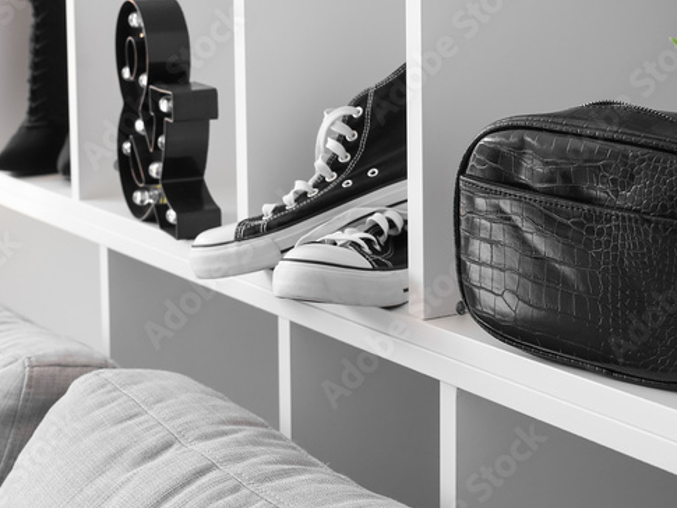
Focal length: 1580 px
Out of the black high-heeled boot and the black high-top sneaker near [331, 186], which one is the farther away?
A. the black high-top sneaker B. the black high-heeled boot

B.

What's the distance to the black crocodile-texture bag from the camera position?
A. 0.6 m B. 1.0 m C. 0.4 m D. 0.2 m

B.

